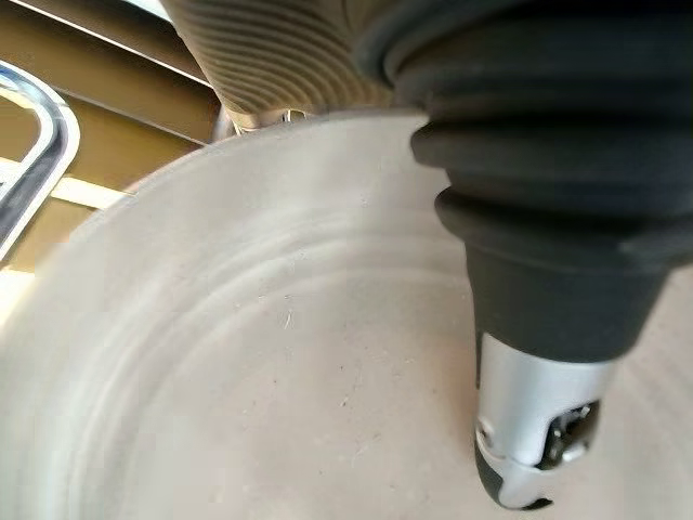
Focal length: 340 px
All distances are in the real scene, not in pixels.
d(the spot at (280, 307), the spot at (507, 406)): 3 inches
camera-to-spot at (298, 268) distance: 5 inches
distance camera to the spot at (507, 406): 3 inches
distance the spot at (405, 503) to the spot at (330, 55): 5 inches
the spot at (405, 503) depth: 4 inches
